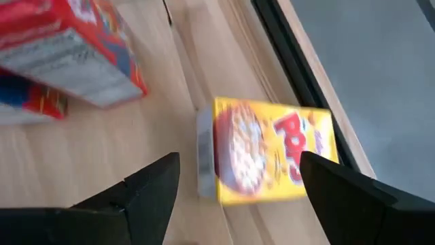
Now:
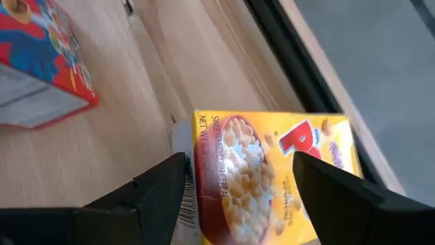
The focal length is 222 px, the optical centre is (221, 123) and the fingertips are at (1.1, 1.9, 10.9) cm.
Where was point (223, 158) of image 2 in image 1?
[232, 131]
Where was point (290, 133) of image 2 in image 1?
[282, 120]
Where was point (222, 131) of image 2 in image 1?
[233, 114]
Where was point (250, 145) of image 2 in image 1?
[252, 125]
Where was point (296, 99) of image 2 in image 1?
[292, 93]
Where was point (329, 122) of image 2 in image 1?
[314, 115]
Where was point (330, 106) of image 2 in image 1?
[319, 101]
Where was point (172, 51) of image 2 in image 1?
[199, 56]
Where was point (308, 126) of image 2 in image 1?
[296, 116]
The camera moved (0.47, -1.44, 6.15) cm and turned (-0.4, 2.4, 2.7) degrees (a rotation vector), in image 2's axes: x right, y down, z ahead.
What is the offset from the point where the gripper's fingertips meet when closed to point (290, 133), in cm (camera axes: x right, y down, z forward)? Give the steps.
Match in image 1: (282, 120)
Lens distortion: small
Without the rotation = (282, 120) rotated by (0.4, -2.4, -2.7) degrees = (272, 116)
Disparity in x = 272 − 290 = -18 px
Pixels from centre = 272 − 221 = 51 px
Depth = (focal length × move right − pixels from centre × move ahead) / disparity = (222 × 0.47 − 51 × 6.15) / (-18) = (104.34 − 313.65) / (-18) = -209.31 / (-18) = 11.6 cm
Right of the camera = (x − centre x) × depth / focal length = (290 − 221) × 11.6 / 222 = 3.6 cm
Down from the camera = (y − centre y) × depth / focal length = (133 − 123) × 11.6 / 222 = 0.5 cm
Offset = (right, down, depth) − fingertips = (3.6, 0.5, 11.6) − (1.1, 1.9, 10.9) = (2.5, -1.4, 0.7) cm
Would closing now pinch that exact spot? maybe
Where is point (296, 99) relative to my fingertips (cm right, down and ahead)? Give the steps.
Match in image 1: (292, 93)
Lens distortion: small, but the point shifts too little to triangulate reliably
Depth ≈ 19.5 cm
Right of the camera = (x − centre x) × depth / focal length = (296 − 221) × 19.5 / 222 = 6.6 cm
Down from the camera = (y − centre y) × depth / focal length = (99 − 123) × 19.5 / 222 = -2.1 cm
Offset = (right, down, depth) − fingertips = (6.6, -2.1, 19.5) − (1.1, 1.9, 10.9) = (5.5, -4.0, 8.6) cm
Would closing now pinch that exact spot? no
